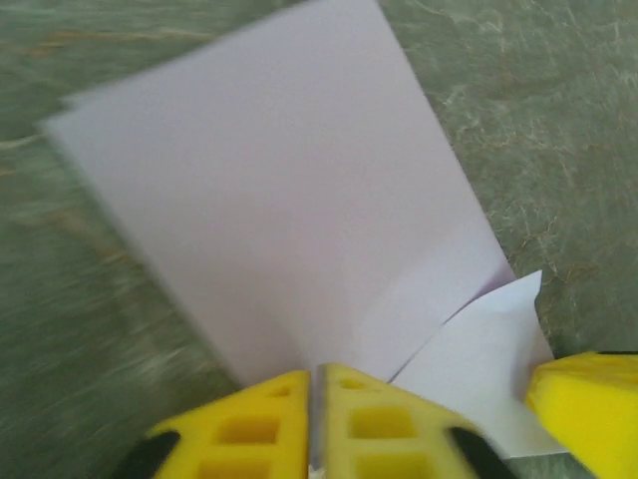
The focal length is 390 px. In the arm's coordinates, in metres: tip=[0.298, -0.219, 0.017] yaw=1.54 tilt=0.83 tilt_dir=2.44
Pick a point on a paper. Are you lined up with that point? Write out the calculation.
Paper: pixel (277, 172)
Going straight down, the gripper lands at: (306, 382)
Gap right in the picture: about -0.009 m
Gap up in the picture: about 0.053 m
Picture right, in the arm's axes = (cos(yaw), sin(yaw)) = (cos(1.54), sin(1.54)) = (0.031, 1.000)
Picture up, in the arm's axes = (-sin(yaw), cos(yaw)) = (-1.000, 0.031)
Move = gap right * picture right + gap up * picture up = -0.009 * (0.031, 1.000) + 0.053 * (-1.000, 0.031) = (-0.053, -0.007) m
Goal = tip + move = (0.298, -0.219) + (-0.053, -0.007) = (0.245, -0.226) m
Distance to move = sqrt((-0.053)^2 + (-0.007)^2) = 0.053 m
Lined up (within 0.02 m)? 0.053 >= 0.02, so no
